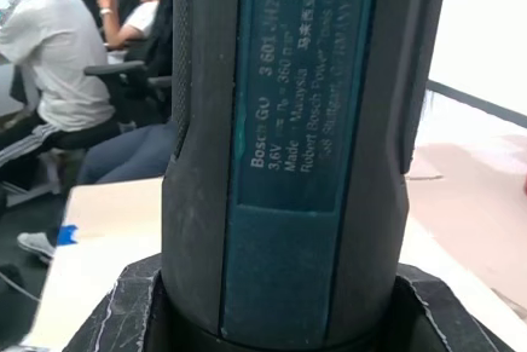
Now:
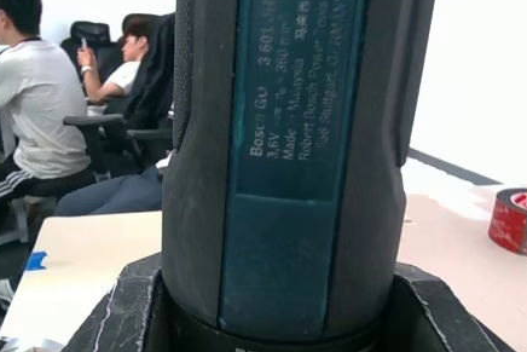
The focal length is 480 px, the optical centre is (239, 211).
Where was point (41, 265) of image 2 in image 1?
[72, 239]
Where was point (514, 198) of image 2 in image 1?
out of view
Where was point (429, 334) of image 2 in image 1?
on the gripper
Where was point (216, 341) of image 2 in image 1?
on the gripper
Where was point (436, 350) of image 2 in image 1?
on the gripper
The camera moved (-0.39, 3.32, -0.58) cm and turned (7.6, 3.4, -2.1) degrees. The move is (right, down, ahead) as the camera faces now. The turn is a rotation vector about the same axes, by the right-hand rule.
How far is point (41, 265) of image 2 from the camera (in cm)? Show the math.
In image 1: (72, 239)
Lens distortion: small
Without the rotation = (72, 239) rotated by (-7.6, -3.4, 2.1) degrees = (34, 298)
Shift in y = 298 - 265 = 33 px
Pixels from centre = 298 - 211 = 87 px
Depth = (focal length * move down - pixels from centre * move ahead) / shift = (480 * 3.32 - 87 * (-0.58)) / 33 = (1593.6 - (-50.46)) / 33 = 1644.06 / 33 = 49.8 cm
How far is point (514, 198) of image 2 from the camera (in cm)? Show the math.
In image 1: out of view, so can't triangulate
Depth by eye: about 56.5 cm
